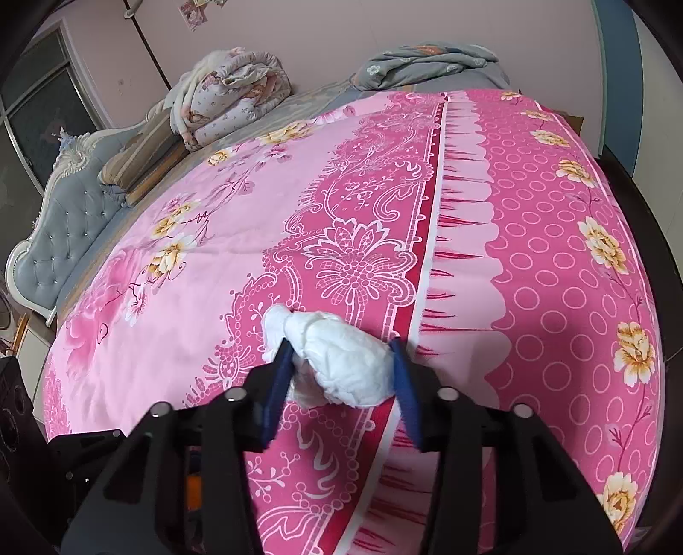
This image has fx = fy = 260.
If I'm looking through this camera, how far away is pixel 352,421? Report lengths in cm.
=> about 11.0 cm
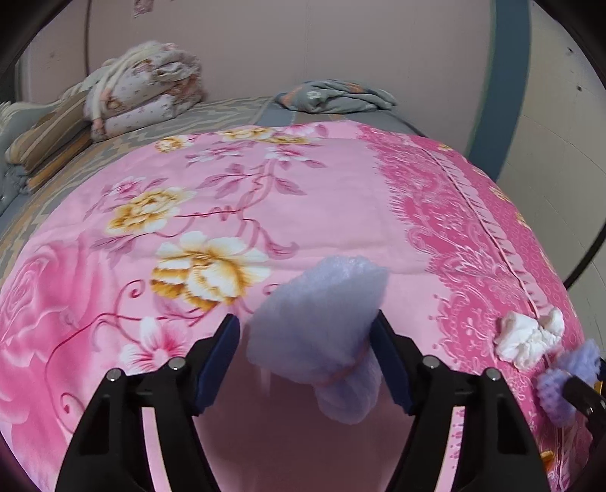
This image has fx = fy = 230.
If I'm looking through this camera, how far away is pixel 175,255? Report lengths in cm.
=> about 17.9 cm
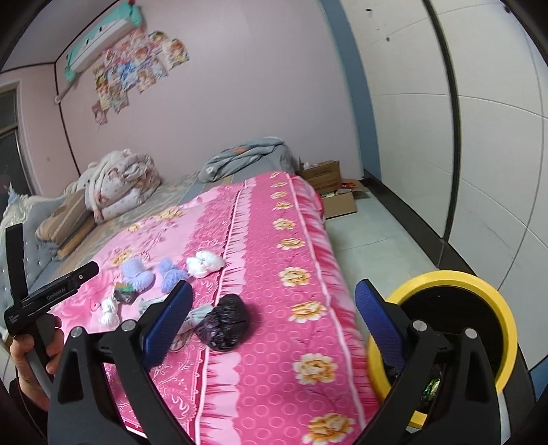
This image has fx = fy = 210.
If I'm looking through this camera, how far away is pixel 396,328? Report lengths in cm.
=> about 6.7 cm
